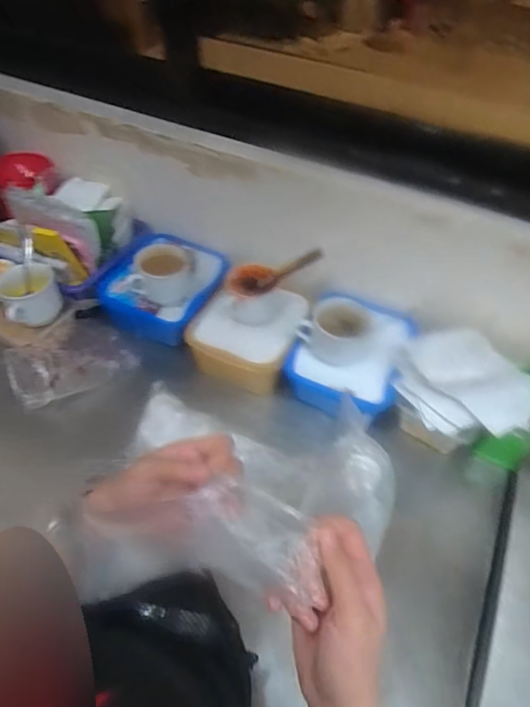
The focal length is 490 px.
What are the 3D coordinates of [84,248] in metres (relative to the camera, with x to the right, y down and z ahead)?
(-0.292, -0.170, 0.796)

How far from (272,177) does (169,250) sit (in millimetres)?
201

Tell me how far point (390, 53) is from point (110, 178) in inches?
53.17

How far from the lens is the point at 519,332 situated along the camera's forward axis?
0.71m

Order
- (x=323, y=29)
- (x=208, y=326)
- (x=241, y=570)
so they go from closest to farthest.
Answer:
(x=241, y=570) < (x=208, y=326) < (x=323, y=29)

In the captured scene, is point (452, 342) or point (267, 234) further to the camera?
point (267, 234)

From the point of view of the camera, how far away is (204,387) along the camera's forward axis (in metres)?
0.79

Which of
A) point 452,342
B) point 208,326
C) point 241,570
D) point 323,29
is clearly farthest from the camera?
point 323,29

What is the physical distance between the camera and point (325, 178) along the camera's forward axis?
2.359 feet

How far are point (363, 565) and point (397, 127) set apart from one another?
60.7 centimetres

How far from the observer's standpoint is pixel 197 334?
2.528 feet

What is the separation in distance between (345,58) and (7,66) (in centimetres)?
126.5

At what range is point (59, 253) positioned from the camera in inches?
30.97

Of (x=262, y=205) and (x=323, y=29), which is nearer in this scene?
(x=262, y=205)

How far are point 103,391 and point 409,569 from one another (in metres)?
0.51

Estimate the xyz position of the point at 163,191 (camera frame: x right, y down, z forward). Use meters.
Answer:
(-0.177, -0.280, 0.850)

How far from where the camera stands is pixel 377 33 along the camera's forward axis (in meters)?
1.68

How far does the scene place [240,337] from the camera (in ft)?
2.58

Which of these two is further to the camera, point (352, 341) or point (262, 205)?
point (262, 205)

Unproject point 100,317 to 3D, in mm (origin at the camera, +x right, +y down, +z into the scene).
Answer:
(-265, -58, 789)

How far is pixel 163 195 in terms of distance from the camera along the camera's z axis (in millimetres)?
856

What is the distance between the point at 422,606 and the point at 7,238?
32.90 inches

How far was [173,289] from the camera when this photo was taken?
0.78 m
